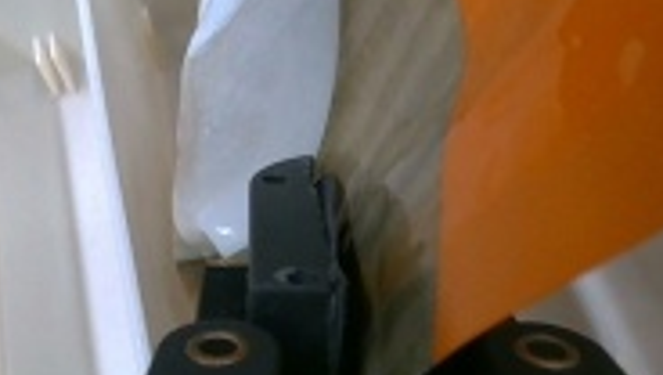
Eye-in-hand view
distance camera to the point at 41,315 (cm): 17.8
the point at 297,365 depth estimate (cm): 7.8
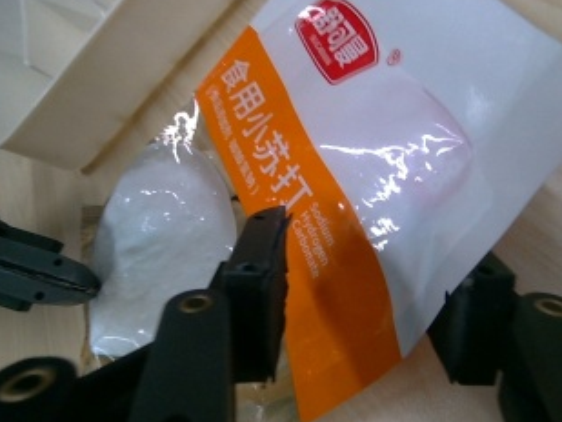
distance camera to the point at 73,15 (cm): 32.1
the point at 171,19 depth estimate (cm): 22.8
